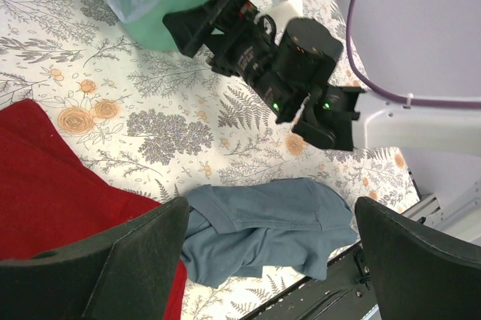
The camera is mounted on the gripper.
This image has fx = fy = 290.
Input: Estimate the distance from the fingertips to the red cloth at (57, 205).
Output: 274 mm
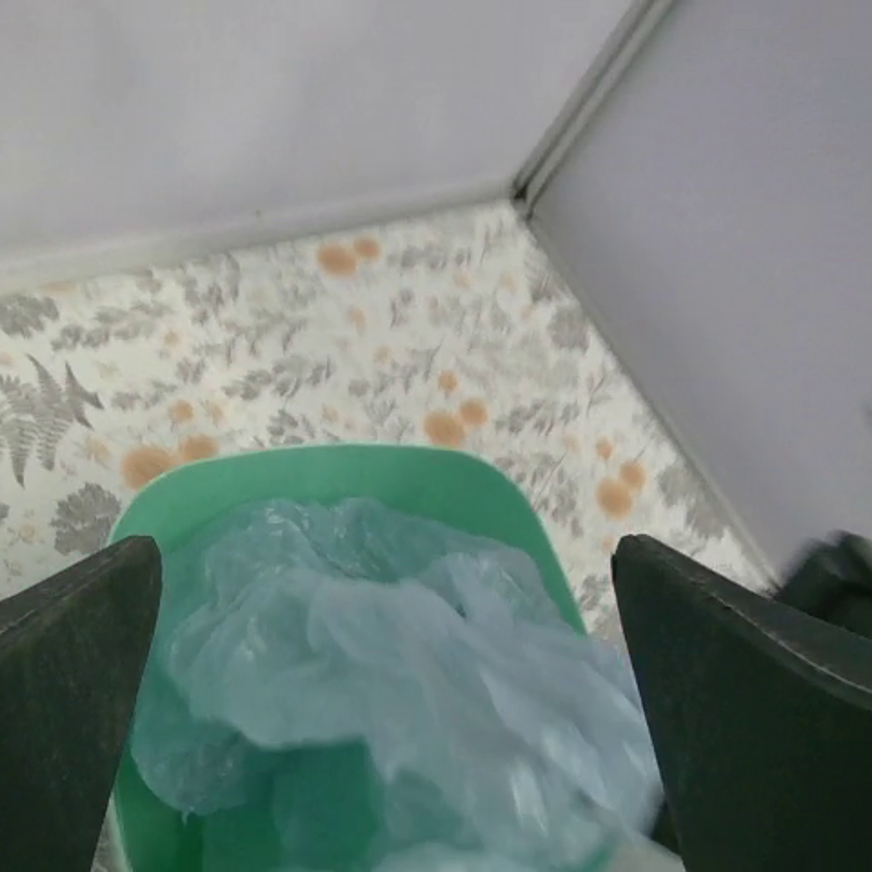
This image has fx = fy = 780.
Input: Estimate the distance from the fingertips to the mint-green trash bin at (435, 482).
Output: 236 mm
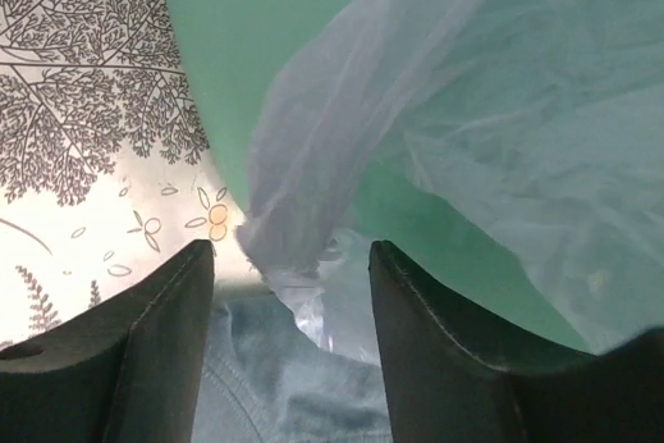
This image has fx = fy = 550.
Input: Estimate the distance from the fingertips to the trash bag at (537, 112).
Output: 71 mm
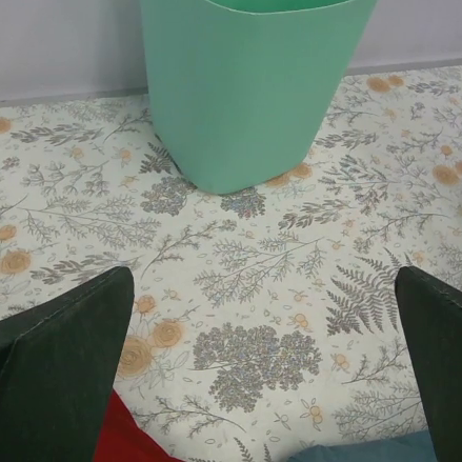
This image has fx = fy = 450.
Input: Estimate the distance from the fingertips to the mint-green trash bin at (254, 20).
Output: 263 mm
